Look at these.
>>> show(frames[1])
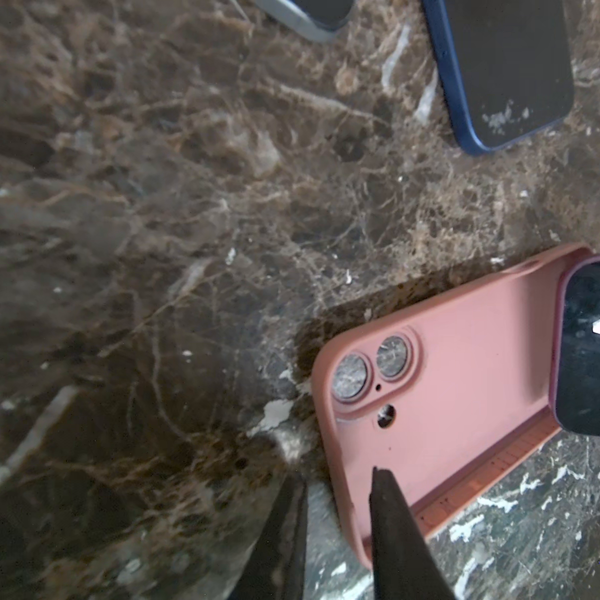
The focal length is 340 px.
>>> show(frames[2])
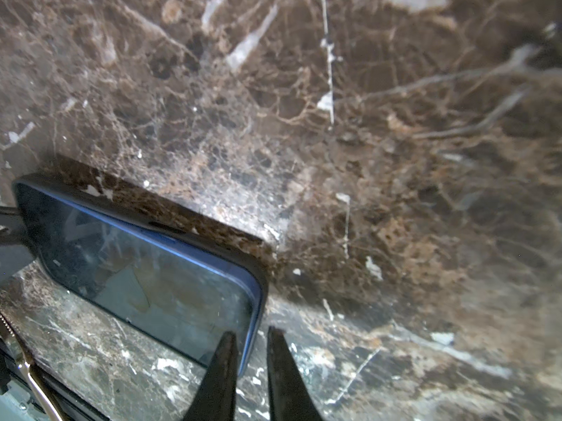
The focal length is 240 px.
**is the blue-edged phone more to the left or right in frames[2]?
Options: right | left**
left

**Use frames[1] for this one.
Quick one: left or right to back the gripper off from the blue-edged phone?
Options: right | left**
left

